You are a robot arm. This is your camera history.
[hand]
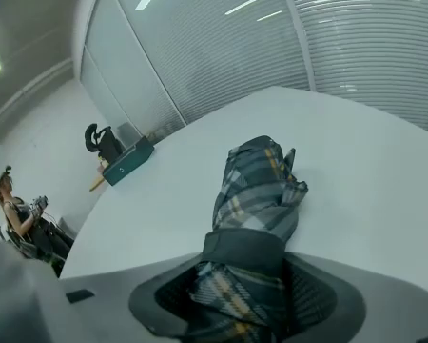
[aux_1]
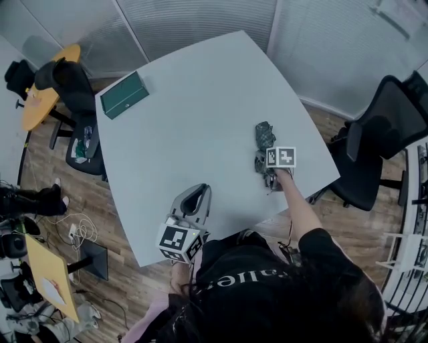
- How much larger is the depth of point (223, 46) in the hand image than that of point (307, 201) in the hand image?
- 54.0 centimetres.
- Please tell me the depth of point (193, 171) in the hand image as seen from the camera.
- 29.5 centimetres.
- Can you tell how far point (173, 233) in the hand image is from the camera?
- 18.8 centimetres.
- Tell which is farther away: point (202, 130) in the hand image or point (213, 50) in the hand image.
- Point (213, 50) in the hand image.
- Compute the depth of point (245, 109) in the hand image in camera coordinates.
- 47.8 centimetres.
